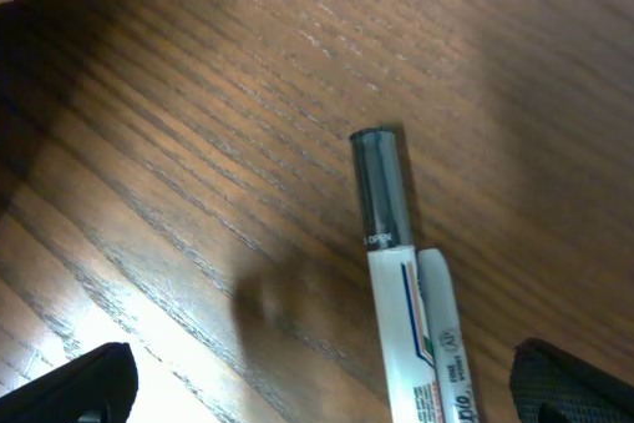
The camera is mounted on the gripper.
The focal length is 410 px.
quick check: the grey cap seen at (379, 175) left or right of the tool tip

right

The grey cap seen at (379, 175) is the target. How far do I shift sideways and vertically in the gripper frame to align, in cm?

1.9 centimetres right, then 3.2 centimetres up

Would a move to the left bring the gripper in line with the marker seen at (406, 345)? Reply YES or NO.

NO

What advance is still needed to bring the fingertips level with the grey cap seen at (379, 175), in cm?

4.9 centimetres

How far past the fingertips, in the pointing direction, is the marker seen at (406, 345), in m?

0.024 metres

